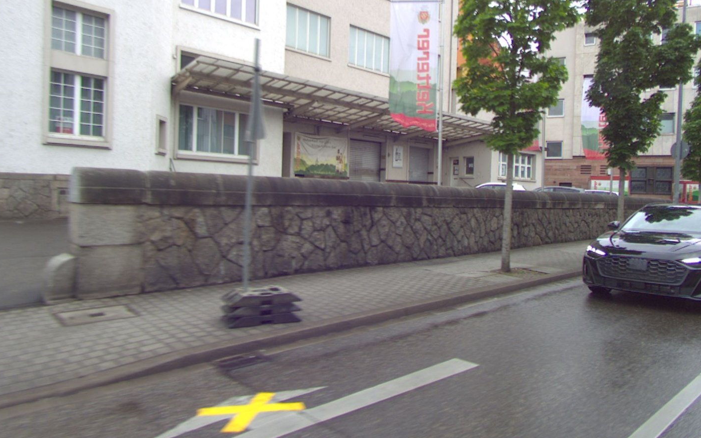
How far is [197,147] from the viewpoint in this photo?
63.4 ft

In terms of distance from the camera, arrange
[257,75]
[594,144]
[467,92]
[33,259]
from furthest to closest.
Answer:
[594,144] > [467,92] > [33,259] > [257,75]

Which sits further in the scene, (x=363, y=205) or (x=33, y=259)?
(x=363, y=205)

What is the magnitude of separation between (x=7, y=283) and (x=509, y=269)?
8.11 meters

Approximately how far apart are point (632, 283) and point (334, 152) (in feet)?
63.0

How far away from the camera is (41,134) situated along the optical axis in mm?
13336

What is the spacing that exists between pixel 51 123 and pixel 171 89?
4.54m

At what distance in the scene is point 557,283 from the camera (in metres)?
8.86

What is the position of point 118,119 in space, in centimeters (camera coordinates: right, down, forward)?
(-718, -297, 1475)

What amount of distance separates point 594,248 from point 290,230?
4.80 meters

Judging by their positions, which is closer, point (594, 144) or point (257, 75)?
point (257, 75)

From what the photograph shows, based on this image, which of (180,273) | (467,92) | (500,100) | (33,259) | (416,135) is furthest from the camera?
(416,135)

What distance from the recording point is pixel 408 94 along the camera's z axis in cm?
1204

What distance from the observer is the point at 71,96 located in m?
14.0

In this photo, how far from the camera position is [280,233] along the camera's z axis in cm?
798

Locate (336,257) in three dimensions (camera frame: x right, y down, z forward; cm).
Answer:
(-26, 66, 894)

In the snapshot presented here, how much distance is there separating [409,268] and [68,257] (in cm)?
562

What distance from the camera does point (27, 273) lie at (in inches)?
268

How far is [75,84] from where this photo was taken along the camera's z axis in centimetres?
1403

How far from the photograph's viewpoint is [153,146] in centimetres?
1584

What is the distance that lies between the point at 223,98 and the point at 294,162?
5458 millimetres

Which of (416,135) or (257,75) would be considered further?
(416,135)

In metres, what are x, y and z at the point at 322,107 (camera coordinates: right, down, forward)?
(-1.32, -4.98, 22.71)
